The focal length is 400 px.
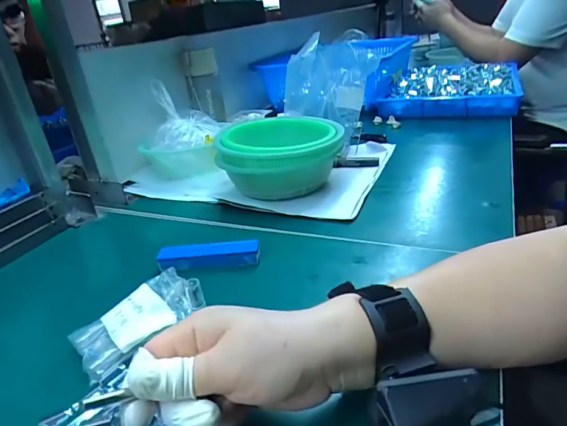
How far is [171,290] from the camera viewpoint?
38.2 cm

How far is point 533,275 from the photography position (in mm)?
275

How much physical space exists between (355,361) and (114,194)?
0.526m

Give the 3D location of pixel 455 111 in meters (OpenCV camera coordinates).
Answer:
(0.351, -0.206, 0.820)

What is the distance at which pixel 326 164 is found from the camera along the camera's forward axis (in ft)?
1.848

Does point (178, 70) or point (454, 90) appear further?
point (454, 90)

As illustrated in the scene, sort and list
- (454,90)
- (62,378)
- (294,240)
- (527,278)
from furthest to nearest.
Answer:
(454,90) → (294,240) → (62,378) → (527,278)

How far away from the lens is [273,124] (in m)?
0.642

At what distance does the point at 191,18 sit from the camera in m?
1.016

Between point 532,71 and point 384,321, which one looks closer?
point 384,321

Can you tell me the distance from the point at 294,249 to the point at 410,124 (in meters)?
0.505

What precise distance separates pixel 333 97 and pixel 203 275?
471mm

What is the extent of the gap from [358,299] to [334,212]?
11.99 inches

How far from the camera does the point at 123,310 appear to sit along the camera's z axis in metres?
0.363

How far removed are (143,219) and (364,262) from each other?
0.336 metres

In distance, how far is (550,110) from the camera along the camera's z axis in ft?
3.681

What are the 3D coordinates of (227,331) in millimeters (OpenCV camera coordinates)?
(-30, 65, 220)

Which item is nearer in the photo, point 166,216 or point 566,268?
point 566,268

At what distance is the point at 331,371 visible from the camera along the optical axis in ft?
0.755

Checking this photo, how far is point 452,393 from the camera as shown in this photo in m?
0.230

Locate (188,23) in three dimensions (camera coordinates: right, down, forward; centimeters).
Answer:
(-24.2, -48.4, 103.1)

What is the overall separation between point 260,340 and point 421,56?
4.929 feet

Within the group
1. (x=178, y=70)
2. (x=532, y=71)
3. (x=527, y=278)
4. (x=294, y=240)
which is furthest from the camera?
(x=532, y=71)
